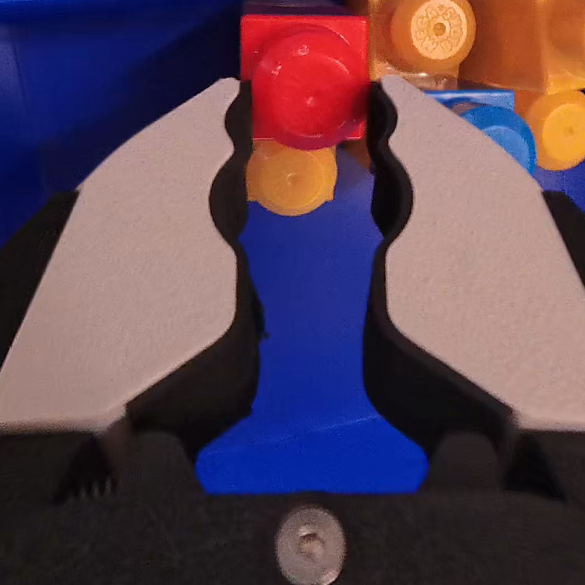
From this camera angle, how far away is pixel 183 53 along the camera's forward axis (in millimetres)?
207

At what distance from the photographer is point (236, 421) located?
0.277ft

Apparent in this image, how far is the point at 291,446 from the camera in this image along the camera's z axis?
11.01 inches

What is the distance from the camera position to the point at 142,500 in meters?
0.060

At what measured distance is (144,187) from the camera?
94 mm
